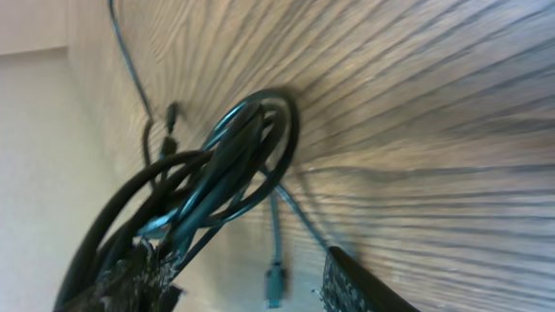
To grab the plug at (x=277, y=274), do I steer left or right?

right

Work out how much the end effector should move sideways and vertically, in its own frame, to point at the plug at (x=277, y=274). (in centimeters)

2 centimetres right and 11 centimetres down

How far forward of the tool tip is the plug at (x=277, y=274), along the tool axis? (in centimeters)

10 centimetres

